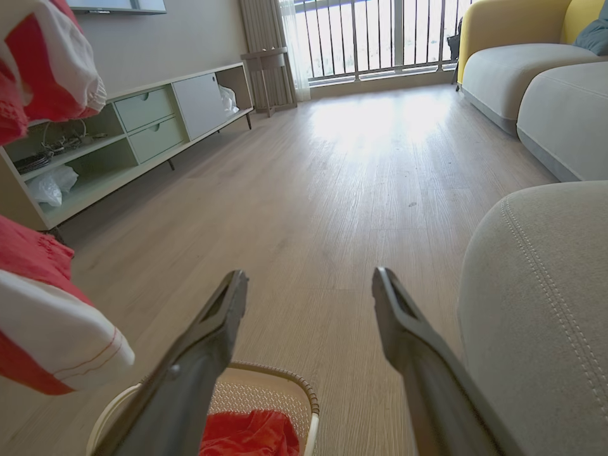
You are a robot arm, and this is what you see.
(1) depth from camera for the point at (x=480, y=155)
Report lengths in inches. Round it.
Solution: 54
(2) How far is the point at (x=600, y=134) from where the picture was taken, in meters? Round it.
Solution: 0.77
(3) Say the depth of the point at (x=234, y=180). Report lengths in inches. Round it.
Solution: 64
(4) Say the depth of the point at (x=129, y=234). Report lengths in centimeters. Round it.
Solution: 131
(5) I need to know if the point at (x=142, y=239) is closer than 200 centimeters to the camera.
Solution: Yes
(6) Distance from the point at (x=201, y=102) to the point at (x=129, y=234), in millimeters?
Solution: 965
